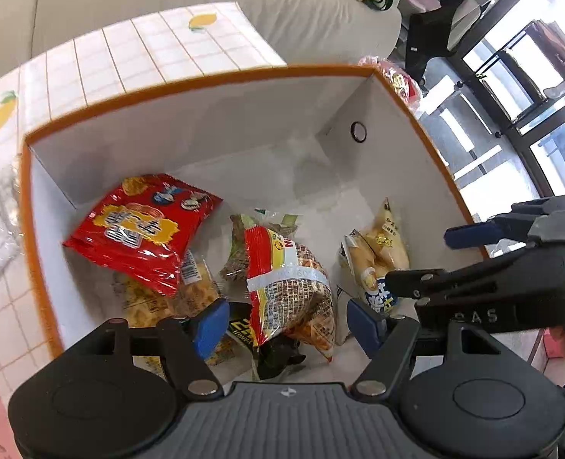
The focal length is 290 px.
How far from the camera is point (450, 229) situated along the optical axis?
21.3 cm

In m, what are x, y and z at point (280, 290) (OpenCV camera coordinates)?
(-0.001, 0.036, 0.167)

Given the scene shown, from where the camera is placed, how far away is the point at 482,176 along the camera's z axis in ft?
4.878

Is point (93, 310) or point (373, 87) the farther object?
point (373, 87)

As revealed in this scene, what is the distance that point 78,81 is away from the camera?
0.260 metres

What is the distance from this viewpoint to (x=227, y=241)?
25.5 cm

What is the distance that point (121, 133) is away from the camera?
17.1 centimetres

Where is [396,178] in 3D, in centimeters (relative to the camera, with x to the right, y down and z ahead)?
(11.4, -5.1, 26.8)

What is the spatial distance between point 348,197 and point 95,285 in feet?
0.865

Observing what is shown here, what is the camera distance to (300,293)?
168 mm

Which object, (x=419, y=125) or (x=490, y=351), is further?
(x=419, y=125)

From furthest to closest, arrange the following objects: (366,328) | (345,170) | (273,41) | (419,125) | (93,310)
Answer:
(273,41)
(345,170)
(419,125)
(93,310)
(366,328)

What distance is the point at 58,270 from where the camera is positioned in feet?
0.419

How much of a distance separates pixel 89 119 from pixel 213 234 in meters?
0.147

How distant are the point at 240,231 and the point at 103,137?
0.128m

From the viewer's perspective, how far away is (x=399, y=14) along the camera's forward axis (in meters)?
0.684

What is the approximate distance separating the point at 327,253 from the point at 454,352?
0.215 metres

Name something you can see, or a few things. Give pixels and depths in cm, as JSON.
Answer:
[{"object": "red-topped peanut pack", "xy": [287, 283], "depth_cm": 16.9}, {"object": "white grid-pattern tablecloth", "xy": [95, 57], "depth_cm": 27.8}, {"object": "orange-rimmed white box", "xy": [195, 84], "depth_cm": 16.8}, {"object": "yellow bun pack", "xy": [379, 252], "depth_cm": 23.0}, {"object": "red chip bag", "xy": [141, 226], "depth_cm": 18.6}]
